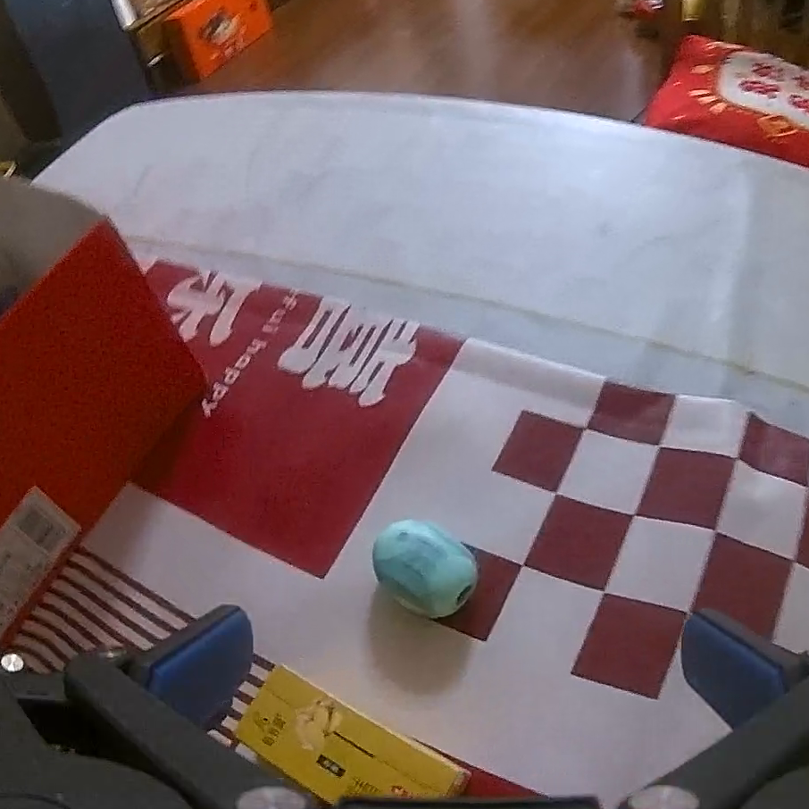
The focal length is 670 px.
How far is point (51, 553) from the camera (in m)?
0.257
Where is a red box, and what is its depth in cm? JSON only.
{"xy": [223, 20], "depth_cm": 207.5}
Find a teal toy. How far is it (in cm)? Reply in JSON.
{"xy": [427, 568], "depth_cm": 22.8}
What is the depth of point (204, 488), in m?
0.280
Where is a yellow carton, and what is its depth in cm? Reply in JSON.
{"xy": [337, 754], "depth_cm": 18.9}
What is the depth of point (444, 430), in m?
0.282
